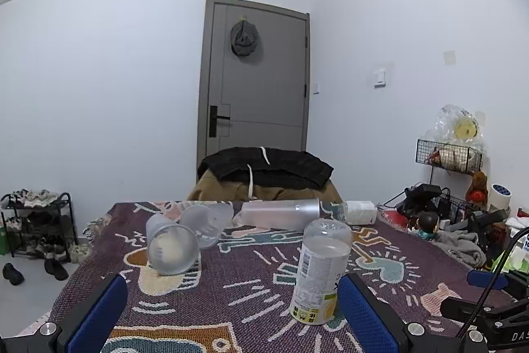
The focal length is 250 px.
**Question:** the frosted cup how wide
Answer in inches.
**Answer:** approximately 3.3 in

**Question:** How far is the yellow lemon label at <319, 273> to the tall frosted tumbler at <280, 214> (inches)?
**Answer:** approximately 12.5 in

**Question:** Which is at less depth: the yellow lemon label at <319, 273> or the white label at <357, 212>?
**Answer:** the yellow lemon label

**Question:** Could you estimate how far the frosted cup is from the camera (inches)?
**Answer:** approximately 15.1 in

